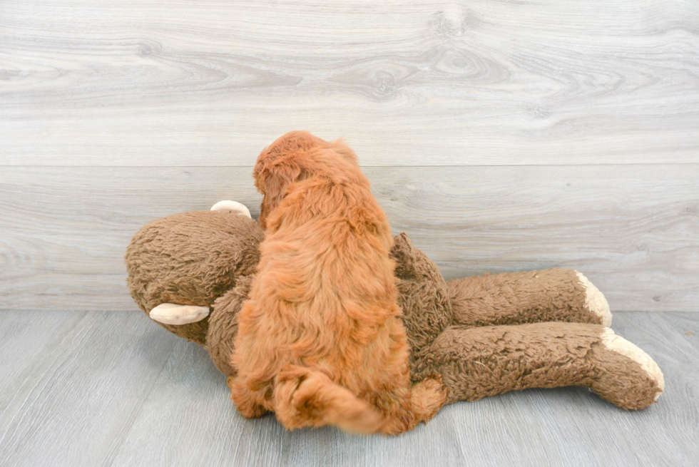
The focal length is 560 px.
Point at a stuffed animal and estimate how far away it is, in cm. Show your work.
Location: (434, 313)
Endpoints: (125, 257), (656, 364)
Size in pixels = √((656 - 125)² + (364 - 257)²) = 542 px
True size ≈ 56.0 cm
Distance from the camera = focal length × true size / size in pixels = 560 × 56.0 / 542 = 57.9 cm
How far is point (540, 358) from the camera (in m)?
0.558
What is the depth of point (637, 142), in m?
0.676
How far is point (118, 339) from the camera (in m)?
0.690
